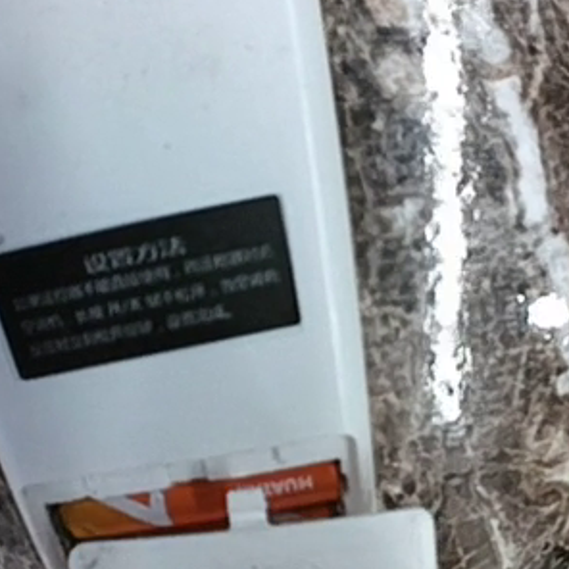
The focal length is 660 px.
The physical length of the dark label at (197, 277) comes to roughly 3.7 cm.
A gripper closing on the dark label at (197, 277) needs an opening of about 1.6 cm.
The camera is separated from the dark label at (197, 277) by 7.8 cm.
